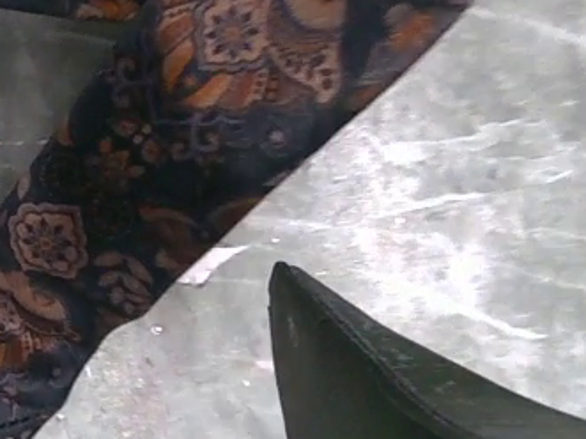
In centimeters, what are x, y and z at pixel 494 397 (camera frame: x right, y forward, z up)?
(2.2, 9.3, -2.0)

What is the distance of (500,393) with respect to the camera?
9.6 centimetres

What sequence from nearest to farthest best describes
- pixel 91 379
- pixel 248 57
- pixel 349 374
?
pixel 349 374
pixel 248 57
pixel 91 379

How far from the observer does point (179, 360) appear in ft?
0.603

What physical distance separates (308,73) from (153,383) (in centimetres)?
9.2

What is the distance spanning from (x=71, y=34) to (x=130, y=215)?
42 millimetres

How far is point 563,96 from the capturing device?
0.190m

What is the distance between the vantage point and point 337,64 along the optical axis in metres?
0.127

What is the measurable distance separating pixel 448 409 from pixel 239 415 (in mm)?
115

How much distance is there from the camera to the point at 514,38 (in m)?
0.182

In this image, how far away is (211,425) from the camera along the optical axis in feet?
0.629

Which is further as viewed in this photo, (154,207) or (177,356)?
(177,356)

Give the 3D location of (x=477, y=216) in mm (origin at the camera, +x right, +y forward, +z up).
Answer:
(42, 194, 1)

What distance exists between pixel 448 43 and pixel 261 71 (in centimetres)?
6.4

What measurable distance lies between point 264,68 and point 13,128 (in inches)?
2.38

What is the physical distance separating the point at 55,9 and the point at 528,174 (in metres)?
0.116

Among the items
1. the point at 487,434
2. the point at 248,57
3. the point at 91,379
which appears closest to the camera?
the point at 487,434

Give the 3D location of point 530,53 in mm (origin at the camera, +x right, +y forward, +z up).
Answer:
(51, 184, 37)

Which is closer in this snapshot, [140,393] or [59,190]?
[59,190]

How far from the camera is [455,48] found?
17.8 centimetres

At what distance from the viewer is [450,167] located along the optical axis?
0.187 metres

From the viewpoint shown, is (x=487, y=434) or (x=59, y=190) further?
(x=59, y=190)

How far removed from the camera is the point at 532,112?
0.189 metres
